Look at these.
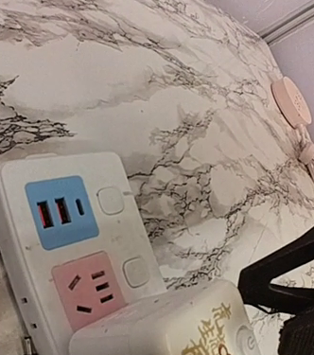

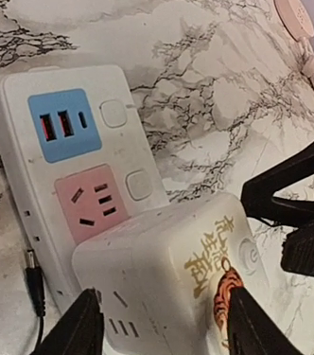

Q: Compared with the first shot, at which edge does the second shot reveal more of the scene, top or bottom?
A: bottom
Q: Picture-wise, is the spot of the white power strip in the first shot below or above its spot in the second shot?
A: below
